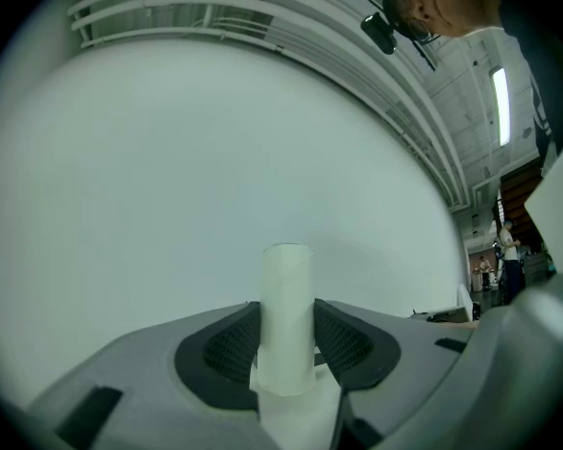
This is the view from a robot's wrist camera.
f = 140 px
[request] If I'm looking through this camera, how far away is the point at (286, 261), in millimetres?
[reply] 102 mm
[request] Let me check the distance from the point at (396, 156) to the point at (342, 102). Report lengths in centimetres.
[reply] 55.1 cm
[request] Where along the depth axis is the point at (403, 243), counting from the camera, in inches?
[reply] 19.9 in
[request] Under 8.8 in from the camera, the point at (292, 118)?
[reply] nope
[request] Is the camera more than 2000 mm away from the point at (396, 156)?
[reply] nope
